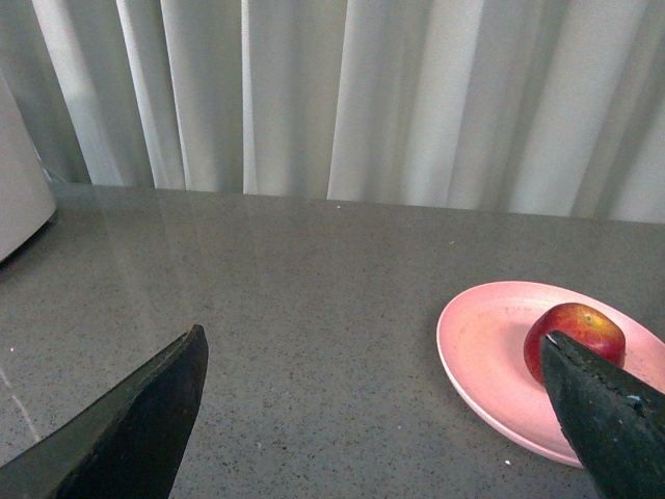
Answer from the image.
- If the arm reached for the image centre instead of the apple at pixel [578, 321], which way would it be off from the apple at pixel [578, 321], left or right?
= left
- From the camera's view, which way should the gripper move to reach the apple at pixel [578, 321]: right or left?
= right
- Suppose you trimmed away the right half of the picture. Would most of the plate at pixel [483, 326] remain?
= no
